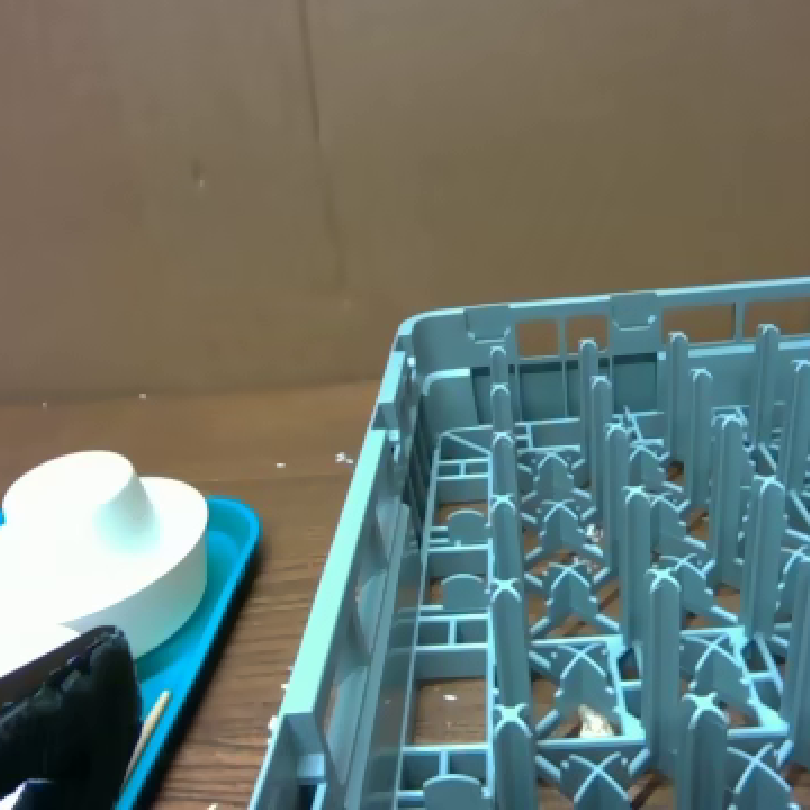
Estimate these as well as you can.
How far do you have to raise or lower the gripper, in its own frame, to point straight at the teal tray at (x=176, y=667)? down 0.187 metres
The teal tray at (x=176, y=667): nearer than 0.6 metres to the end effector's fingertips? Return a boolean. true
